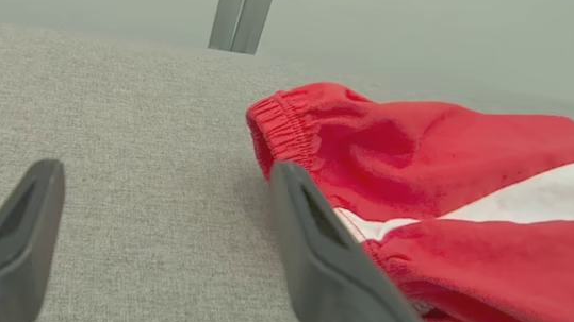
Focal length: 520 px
(1) Please give distance of the garment at x=536, y=261 from point x=244, y=142.
(a) 34.0 cm (b) 16.0 cm
Solution: b
(2) Tell me the distance between point x=75, y=92 and point x=314, y=104.
(a) 32.3 cm (b) 16.2 cm
Solution: b
(3) I'd like the distance from the camera to the garment at x=536, y=261.
(a) 24.5 cm (b) 11.2 cm
Solution: a
